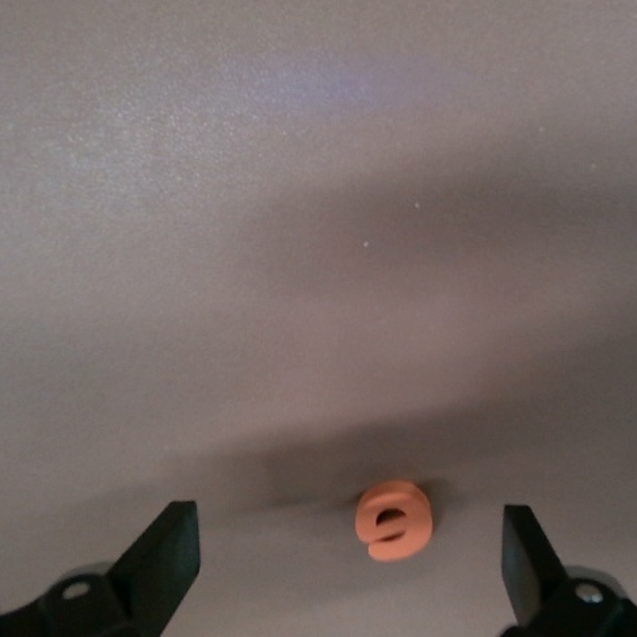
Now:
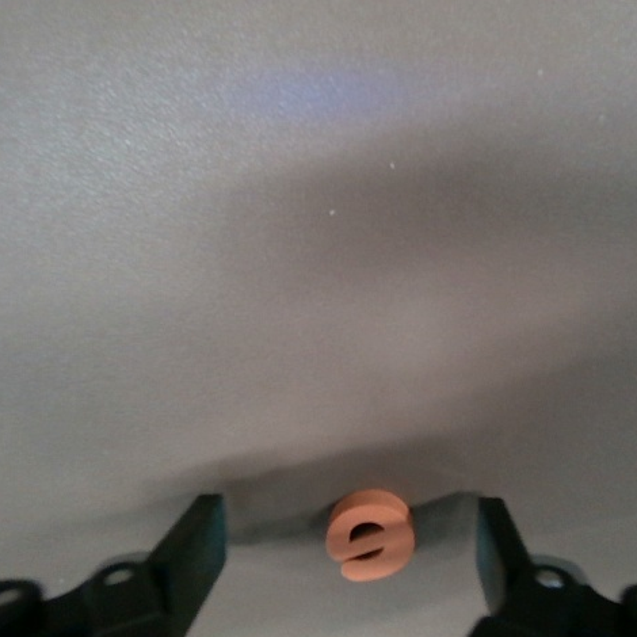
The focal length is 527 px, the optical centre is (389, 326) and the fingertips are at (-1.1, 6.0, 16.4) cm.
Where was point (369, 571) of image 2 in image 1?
[394, 551]
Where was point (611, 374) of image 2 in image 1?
[605, 370]
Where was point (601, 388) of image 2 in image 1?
[596, 382]
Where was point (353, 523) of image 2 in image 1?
[379, 510]
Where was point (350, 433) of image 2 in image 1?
[365, 421]
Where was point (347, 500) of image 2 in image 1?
[373, 490]
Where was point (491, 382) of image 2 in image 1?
[498, 379]
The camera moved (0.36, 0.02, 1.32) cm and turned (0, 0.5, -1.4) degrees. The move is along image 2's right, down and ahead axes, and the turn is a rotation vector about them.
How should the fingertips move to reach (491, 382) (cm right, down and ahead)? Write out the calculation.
Same point in image 1: (498, 379)
Lens distortion: small
With the camera's turn undone = (498, 379) rotated by (0, -0.5, 1.4) degrees = (492, 381)
Parallax in x = 492 - 491 = 1 px, too small to triangulate
Estimated depth ≈ 14.5 cm
Right of the camera = (x - centre x) * depth / focal length = (491 - 389) * 14.5 / 527 = 2.8 cm
Down from the camera = (y - centre y) * depth / focal length = (382 - 326) * 14.5 / 527 = 1.5 cm
Offset = (right, down, depth) - fingertips = (2.8, 1.5, 14.5) - (-1.1, 6.0, 16.4) = (3.9, -4.5, -1.9) cm
Would the fingertips close on that exact spot? no
